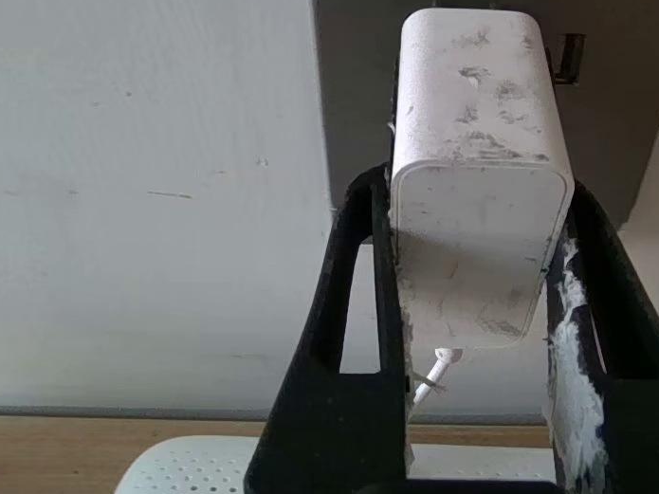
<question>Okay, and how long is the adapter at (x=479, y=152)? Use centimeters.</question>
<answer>7.3 cm</answer>
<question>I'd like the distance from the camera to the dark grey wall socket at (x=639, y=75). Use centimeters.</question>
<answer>16.1 cm</answer>
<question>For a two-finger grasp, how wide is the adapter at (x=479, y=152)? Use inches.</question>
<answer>1.2 in</answer>
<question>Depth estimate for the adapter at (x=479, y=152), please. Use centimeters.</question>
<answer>10.3 cm</answer>
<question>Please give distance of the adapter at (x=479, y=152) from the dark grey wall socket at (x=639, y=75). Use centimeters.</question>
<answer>8.0 cm</answer>
